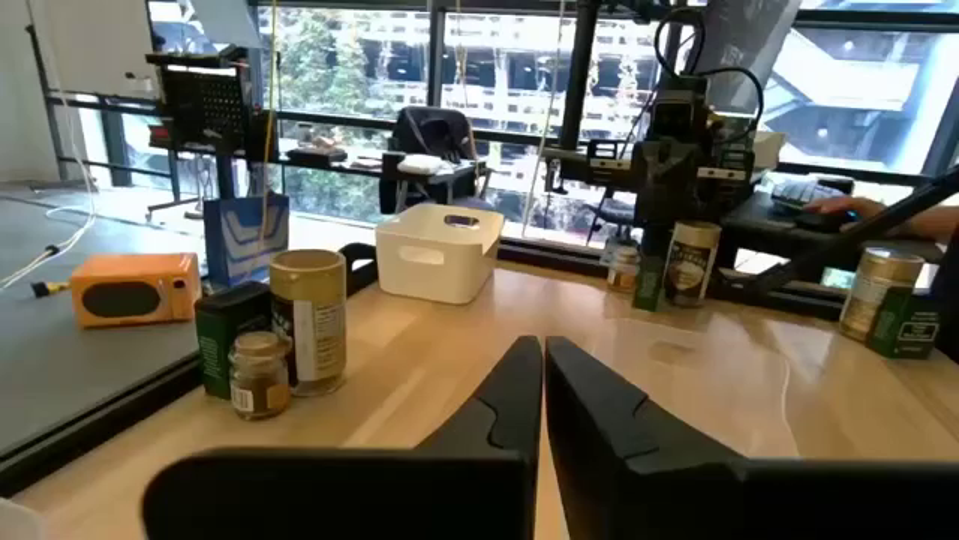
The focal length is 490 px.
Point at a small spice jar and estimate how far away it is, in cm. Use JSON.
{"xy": [258, 374], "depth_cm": 35.8}
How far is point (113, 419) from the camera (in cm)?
34.0
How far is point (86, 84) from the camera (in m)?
3.745
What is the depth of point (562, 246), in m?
0.842
